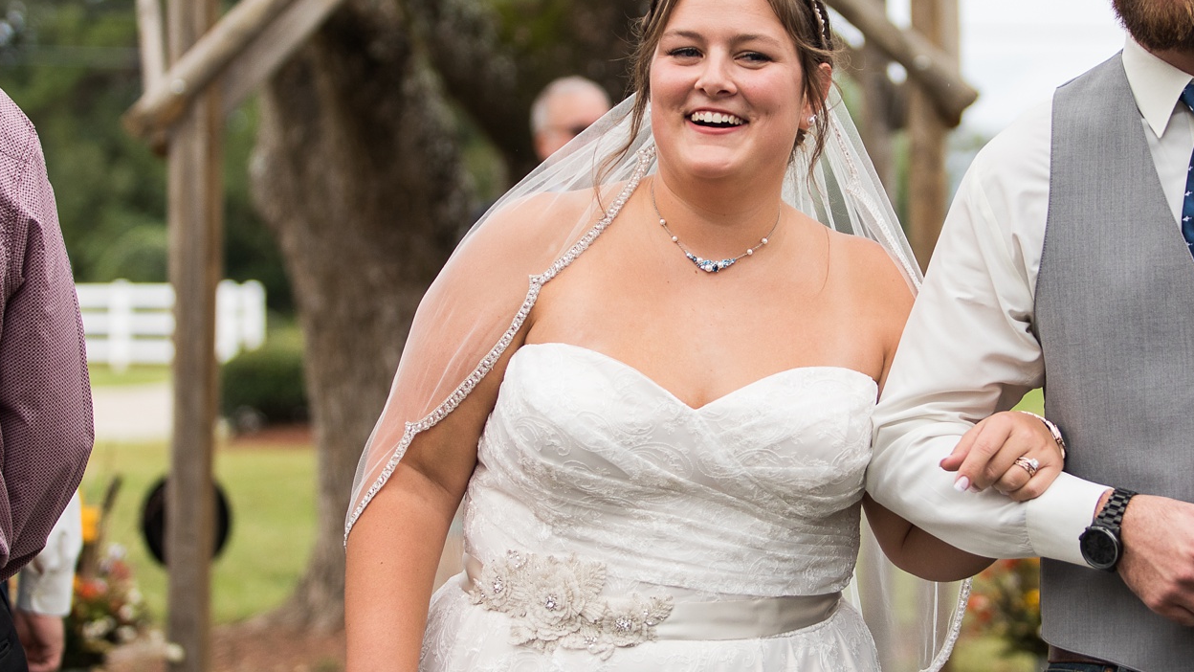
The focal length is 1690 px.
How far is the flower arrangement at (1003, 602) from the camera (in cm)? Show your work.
Edges: (1008, 559), (1008, 652)
Actual span ≈ 32.5 cm
Span in pixels = 652 - 559 = 93 px
Distance = focal length * actual span / span in pixels = 1690 * 32.5 / 93 = 590.6 cm
